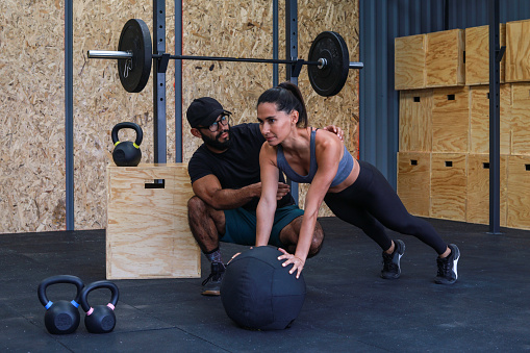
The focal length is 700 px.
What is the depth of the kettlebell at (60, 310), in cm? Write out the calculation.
Opposite edges: (60, 275), (60, 334)
Physical size ~ 19.9 cm
Size in pixels = 334 - 275 = 59 px
Depth = focal length * physical size / size in pixels = 700 * 19.9 / 59 = 236.1 cm
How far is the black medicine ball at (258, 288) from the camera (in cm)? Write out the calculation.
Opposite edges: (220, 289), (306, 289)
Physical size ~ 29.1 cm
Size in pixels = 306 - 220 = 86 px
Depth = focal length * physical size / size in pixels = 700 * 29.1 / 86 = 236.9 cm
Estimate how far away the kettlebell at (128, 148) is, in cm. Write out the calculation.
Opposite edges: (126, 122), (126, 166)
Physical size ~ 21.7 cm
Size in pixels = 166 - 122 = 44 px
Depth = focal length * physical size / size in pixels = 700 * 21.7 / 44 = 345.2 cm
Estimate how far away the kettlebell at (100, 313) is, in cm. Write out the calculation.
Opposite edges: (100, 280), (100, 333)
Physical size ~ 17.9 cm
Size in pixels = 333 - 280 = 53 px
Depth = focal length * physical size / size in pixels = 700 * 17.9 / 53 = 236.4 cm
